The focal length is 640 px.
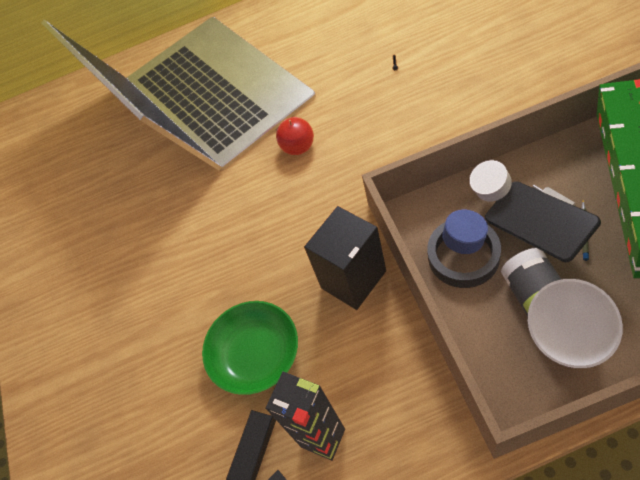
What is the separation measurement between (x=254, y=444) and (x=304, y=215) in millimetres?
349

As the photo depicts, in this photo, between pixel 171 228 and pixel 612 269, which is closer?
pixel 612 269

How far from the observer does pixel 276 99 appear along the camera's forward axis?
3.588ft

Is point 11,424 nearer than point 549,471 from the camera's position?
Yes

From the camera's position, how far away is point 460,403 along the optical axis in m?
0.789

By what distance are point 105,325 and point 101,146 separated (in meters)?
0.355

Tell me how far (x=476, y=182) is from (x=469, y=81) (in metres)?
0.248

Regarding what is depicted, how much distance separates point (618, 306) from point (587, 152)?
9.71 inches

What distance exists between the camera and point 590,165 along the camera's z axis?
0.924 m

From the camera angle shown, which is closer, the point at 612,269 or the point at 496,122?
the point at 612,269

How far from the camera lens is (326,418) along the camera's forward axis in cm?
70.6

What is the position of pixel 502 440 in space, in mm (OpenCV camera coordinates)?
(196, 216, 687)

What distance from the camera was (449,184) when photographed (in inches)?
37.47

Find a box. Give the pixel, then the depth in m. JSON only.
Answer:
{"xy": [346, 257], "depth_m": 0.785}

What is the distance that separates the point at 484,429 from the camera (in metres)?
0.730

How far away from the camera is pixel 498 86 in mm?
1034

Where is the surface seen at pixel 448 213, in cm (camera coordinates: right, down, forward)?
(18.6, -3.8, 92.7)

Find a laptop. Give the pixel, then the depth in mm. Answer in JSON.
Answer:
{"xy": [204, 91], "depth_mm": 1135}

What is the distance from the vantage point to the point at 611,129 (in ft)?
2.716
